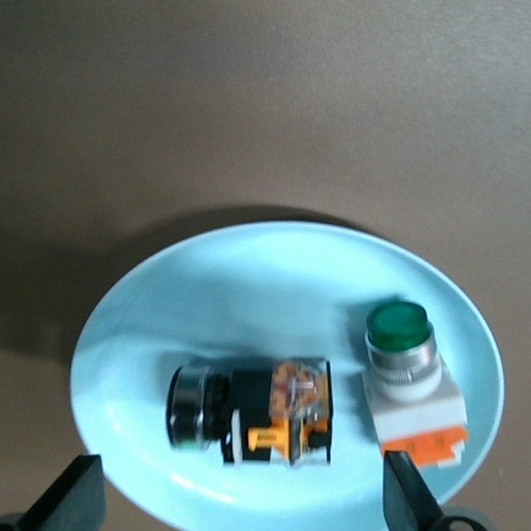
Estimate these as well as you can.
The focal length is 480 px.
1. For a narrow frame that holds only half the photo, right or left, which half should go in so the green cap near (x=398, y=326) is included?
right
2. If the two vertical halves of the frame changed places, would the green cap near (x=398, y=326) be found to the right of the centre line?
no
